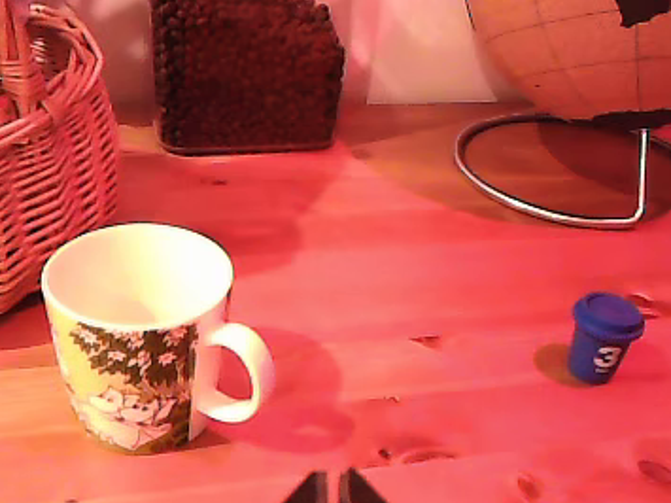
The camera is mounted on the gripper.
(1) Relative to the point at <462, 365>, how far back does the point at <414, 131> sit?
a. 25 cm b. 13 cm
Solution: a
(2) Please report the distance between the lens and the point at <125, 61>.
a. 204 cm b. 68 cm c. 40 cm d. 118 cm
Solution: b
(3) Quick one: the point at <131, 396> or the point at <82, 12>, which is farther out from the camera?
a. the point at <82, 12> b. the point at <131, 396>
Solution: a
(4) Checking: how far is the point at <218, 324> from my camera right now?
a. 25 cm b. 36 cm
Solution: b
